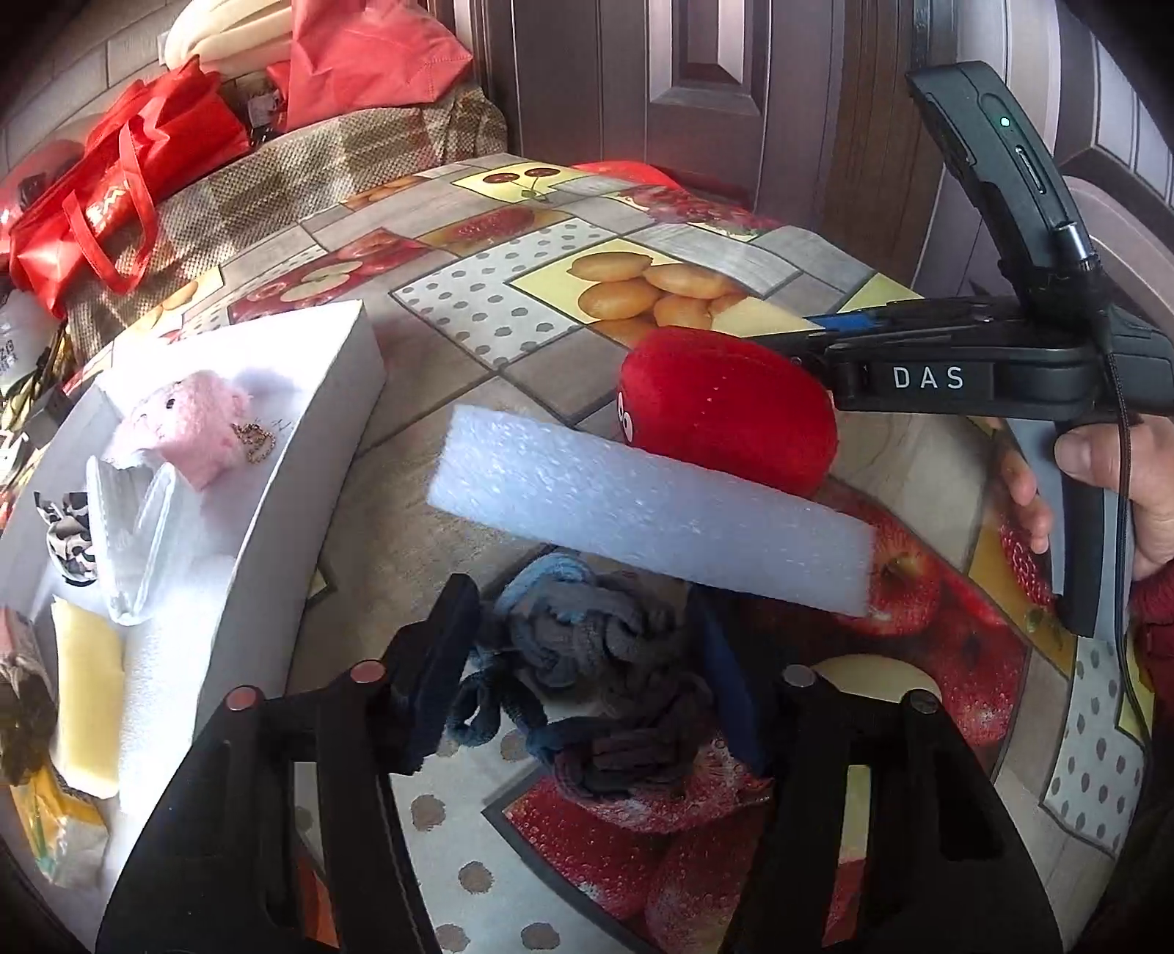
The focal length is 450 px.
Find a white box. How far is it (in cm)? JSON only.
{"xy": [345, 383], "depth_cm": 15.0}
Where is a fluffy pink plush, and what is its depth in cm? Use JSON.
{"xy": [196, 425], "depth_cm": 13.3}
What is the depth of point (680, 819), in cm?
8.5
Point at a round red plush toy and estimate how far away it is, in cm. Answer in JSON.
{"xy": [726, 419], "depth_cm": 10.8}
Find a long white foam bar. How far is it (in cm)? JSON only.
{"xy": [645, 515], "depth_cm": 9.6}
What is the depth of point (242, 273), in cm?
32.3
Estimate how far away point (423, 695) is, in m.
0.07
